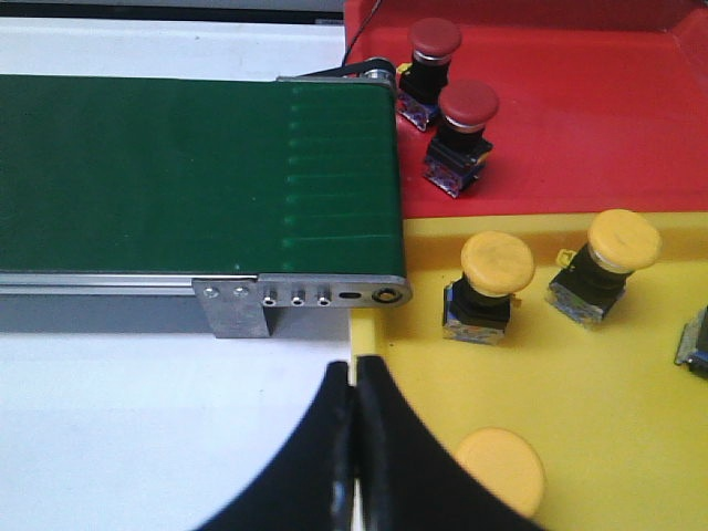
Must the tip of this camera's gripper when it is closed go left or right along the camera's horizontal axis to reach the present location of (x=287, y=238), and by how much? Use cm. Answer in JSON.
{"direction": "left", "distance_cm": 3.7}

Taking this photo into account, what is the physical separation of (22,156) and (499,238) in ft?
0.901

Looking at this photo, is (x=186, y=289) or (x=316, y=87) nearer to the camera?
(x=186, y=289)

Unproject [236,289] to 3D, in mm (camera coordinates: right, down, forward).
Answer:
(-60, 19, 286)

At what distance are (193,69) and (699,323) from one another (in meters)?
0.427

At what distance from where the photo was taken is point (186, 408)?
314 mm

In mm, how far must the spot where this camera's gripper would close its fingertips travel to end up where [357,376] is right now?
16

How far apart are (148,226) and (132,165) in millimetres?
46

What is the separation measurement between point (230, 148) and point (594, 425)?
265 mm

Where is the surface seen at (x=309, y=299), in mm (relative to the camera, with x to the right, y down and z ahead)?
(-22, 25, 289)

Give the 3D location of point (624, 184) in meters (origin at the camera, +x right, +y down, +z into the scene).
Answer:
(0.207, -0.052, 0.415)

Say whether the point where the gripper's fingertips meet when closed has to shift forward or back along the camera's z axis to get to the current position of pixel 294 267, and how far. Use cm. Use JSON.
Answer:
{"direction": "forward", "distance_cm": 16.7}

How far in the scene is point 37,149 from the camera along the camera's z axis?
12.66 inches

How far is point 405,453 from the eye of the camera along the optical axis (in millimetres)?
77

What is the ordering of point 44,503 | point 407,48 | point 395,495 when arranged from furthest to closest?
point 407,48 > point 44,503 > point 395,495

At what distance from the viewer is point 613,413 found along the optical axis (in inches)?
12.41

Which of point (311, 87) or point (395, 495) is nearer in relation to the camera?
point (395, 495)

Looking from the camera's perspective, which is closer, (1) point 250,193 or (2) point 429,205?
(1) point 250,193

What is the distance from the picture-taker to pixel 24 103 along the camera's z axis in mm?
342

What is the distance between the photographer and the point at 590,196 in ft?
1.336

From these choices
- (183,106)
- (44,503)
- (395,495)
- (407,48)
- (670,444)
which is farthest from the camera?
(407,48)

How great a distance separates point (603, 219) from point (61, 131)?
318 millimetres

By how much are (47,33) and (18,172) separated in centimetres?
25.4

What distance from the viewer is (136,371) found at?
12.83 inches

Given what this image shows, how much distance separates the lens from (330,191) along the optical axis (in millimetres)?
312

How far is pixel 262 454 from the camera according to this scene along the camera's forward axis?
30.1cm

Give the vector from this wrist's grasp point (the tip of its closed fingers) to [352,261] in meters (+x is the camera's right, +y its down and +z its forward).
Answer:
(-0.002, -0.027, 0.170)
